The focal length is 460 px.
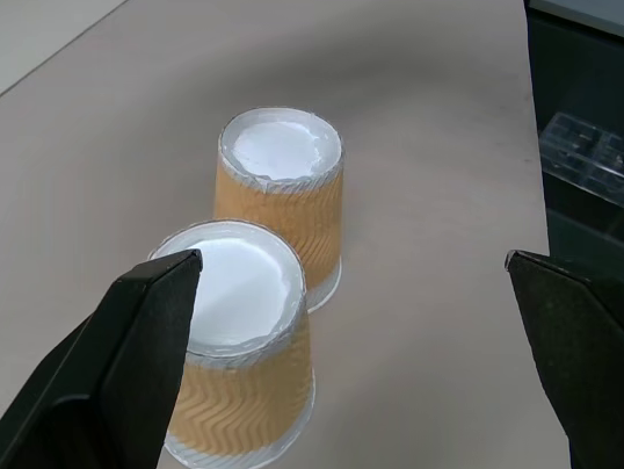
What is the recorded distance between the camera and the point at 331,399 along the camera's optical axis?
0.203 m

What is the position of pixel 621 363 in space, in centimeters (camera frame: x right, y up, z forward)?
(4.6, -1.9, 6.7)

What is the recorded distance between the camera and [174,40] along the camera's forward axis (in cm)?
40.2

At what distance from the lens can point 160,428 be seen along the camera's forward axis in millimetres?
78

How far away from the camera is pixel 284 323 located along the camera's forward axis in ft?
0.451

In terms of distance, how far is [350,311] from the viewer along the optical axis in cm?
23.4

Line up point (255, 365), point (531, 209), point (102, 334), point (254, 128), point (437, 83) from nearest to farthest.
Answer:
point (102, 334) → point (255, 365) → point (254, 128) → point (531, 209) → point (437, 83)

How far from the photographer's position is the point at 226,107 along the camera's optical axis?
339 millimetres

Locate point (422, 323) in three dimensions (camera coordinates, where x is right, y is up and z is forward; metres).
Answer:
(0.056, -0.045, 0.231)

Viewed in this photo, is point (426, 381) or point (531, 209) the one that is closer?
point (426, 381)

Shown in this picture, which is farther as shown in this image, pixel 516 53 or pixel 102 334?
pixel 516 53

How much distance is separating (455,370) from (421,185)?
5.05 inches

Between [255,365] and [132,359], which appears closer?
[132,359]

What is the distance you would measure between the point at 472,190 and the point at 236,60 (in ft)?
0.730

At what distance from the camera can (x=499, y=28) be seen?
0.455 meters

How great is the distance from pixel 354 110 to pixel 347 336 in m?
0.189

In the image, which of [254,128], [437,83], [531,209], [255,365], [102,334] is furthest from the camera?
[437,83]

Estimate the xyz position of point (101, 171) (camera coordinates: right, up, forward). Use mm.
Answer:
(-133, 40, 289)

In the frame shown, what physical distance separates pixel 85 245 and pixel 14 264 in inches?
1.41

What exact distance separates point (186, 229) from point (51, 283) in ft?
0.394

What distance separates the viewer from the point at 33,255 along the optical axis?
9.59 inches

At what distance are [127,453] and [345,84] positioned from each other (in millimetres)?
345

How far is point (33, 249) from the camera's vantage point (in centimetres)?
24.6
